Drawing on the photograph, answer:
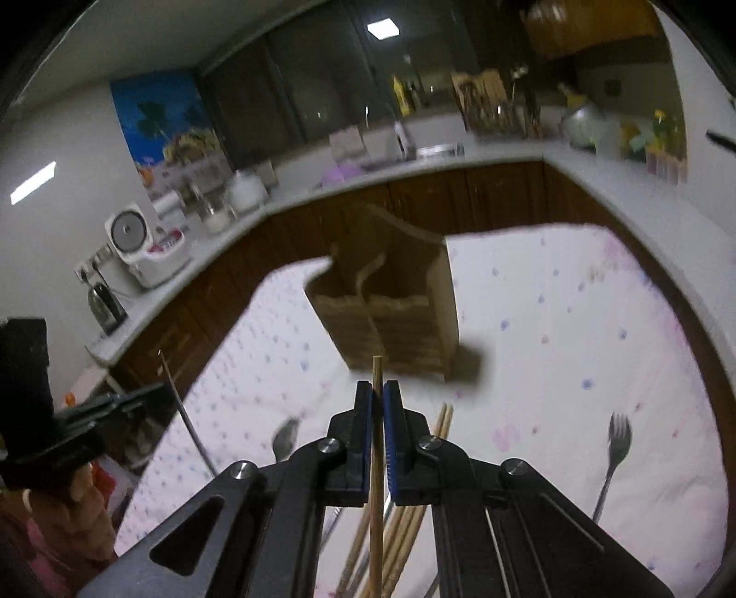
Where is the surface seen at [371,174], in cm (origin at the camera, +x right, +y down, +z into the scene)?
(-0.9, -67.1, 122.8)

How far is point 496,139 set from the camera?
3.962 feet

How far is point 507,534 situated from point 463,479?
2.0 centimetres

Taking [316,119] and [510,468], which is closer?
[510,468]

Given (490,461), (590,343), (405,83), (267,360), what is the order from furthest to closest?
(405,83) → (267,360) → (590,343) → (490,461)

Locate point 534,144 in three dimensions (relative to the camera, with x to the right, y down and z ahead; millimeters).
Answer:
(792, -844, 1040)

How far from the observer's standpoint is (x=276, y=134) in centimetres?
176.4

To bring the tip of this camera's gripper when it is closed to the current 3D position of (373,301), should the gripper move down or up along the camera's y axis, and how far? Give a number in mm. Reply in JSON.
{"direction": "up", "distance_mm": 50}

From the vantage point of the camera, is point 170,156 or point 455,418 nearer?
point 455,418

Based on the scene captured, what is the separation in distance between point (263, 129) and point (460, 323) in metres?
2.245

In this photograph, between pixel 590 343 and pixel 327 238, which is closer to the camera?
pixel 590 343

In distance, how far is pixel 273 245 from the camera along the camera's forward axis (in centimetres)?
151.0

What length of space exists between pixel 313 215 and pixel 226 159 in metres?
1.318

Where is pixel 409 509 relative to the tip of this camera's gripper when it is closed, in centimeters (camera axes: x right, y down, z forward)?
(3.1, 13.9, 8.3)

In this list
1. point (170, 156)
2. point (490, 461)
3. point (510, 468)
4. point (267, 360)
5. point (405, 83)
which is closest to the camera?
point (510, 468)

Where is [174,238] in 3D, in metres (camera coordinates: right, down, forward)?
(-0.903, -0.346, 1.014)

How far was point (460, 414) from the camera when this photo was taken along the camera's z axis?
276mm

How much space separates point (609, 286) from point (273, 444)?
524mm

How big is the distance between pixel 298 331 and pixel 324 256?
3.736ft

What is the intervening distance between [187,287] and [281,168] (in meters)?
1.255

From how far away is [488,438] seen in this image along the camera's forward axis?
0.243m

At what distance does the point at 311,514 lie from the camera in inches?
2.06

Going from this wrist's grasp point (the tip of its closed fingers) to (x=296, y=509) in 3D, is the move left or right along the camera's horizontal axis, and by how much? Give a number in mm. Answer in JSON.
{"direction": "left", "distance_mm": 19}

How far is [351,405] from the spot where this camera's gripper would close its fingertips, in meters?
0.215

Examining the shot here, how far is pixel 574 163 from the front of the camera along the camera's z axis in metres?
0.679

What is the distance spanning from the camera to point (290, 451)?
0.297 metres

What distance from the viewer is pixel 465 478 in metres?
0.063
